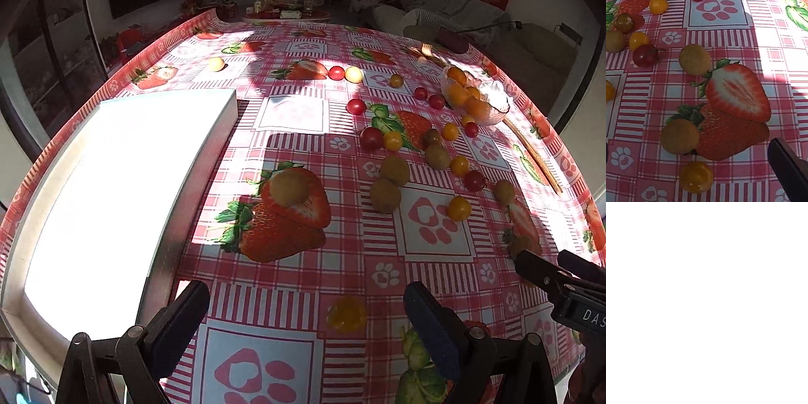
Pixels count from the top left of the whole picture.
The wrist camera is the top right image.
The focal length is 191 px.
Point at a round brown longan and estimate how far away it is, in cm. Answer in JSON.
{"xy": [679, 136], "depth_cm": 12.0}
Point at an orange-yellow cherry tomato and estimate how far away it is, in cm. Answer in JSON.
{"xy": [696, 176], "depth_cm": 11.0}
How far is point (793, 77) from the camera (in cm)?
15.3
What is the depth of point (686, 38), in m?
0.188
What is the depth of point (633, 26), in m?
0.207
